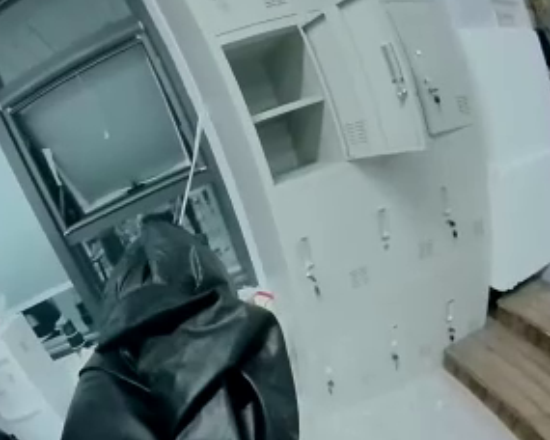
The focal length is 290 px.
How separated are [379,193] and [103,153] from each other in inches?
55.90

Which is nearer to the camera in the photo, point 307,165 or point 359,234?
point 359,234

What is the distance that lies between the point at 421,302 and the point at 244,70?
3.687 ft

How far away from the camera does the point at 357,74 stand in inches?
32.68

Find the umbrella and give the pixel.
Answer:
[178, 388]

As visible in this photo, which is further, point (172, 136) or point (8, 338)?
point (172, 136)

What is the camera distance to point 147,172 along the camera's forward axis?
1671 millimetres

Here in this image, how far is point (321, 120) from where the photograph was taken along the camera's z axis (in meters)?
1.051

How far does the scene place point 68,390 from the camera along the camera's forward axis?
99.6 cm

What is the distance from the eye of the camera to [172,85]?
138.9 centimetres

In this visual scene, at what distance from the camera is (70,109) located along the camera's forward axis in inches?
54.19

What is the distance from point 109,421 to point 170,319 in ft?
0.123

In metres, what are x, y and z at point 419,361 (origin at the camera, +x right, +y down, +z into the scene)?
(0.659, 0.551, 1.195)

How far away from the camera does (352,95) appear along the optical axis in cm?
87.1

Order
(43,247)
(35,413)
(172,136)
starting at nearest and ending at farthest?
(35,413), (43,247), (172,136)

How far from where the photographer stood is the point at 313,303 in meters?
0.992

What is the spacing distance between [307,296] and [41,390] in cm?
118.1

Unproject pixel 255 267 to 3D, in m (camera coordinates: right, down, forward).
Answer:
(-0.096, 0.248, 1.583)
